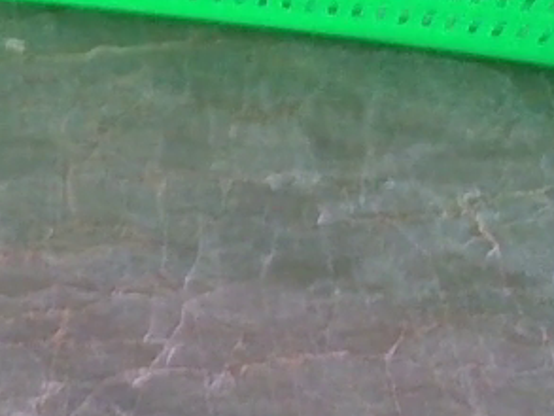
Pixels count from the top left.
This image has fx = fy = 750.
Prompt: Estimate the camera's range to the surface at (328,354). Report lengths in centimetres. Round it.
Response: 19 cm

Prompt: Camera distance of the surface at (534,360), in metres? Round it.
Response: 0.20 m

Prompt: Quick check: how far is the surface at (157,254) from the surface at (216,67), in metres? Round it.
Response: 0.08 m

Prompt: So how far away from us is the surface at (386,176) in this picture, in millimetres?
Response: 228 mm

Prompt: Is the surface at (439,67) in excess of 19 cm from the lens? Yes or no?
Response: Yes

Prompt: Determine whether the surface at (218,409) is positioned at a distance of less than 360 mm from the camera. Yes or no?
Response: Yes

